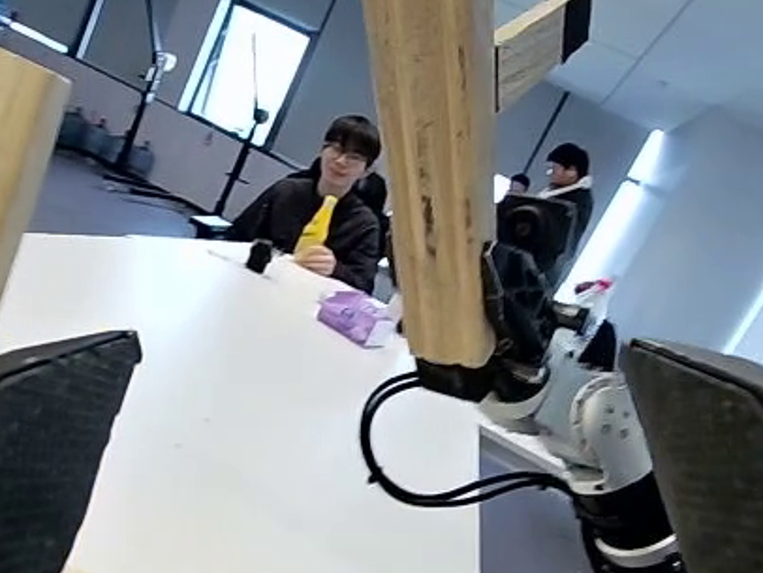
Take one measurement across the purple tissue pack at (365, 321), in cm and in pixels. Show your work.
True size ≈ 14.1 cm
Endpoints: (323, 300), (391, 334)
Size in pixels = √((391 − 323)² + (334 − 300)²) = 76 px
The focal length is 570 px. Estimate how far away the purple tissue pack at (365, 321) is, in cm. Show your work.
Depth = focal length × true size / size in pixels = 570 × 14.1 / 76 = 105.8 cm
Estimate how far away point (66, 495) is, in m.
0.080
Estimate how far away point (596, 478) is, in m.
0.349
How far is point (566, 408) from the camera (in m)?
0.353
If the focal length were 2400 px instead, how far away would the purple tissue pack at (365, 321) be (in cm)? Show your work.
Depth = focal length × true size / size in pixels = 2400 × 14.1 / 76 = 445.3 cm
